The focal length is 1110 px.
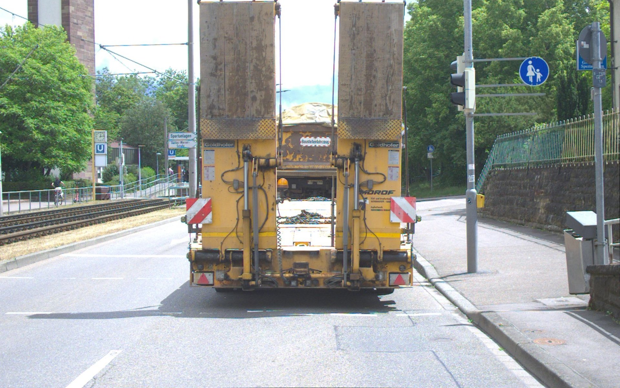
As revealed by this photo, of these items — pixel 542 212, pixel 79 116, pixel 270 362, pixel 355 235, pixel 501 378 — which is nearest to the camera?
pixel 501 378

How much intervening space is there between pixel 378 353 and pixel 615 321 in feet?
7.93

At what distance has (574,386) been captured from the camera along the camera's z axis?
7518 millimetres

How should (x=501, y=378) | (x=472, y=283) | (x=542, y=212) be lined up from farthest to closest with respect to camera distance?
(x=542, y=212) → (x=472, y=283) → (x=501, y=378)

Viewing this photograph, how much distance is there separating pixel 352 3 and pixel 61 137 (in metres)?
59.9

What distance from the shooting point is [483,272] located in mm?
15979

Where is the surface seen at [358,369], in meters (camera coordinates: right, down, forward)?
(0.40, 1.42, 8.80)

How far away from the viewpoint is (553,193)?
25.2 m

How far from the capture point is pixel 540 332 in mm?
9867

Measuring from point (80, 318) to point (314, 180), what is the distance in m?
12.2

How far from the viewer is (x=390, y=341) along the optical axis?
1033 cm

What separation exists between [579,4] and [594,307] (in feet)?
156

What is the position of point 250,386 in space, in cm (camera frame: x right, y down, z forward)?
(-42, 141, 798)

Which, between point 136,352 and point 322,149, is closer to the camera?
point 136,352

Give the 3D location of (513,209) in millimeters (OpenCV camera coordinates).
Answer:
(5549, 512, 29855)

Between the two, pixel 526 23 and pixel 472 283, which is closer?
pixel 472 283

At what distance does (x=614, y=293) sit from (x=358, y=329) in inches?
99.4

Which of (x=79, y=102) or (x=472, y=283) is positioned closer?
(x=472, y=283)

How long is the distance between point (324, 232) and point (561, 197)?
40.7 ft

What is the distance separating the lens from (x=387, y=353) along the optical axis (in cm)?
974

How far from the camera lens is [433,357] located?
9288 millimetres

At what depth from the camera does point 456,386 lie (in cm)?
802

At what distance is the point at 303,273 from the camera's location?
1226cm
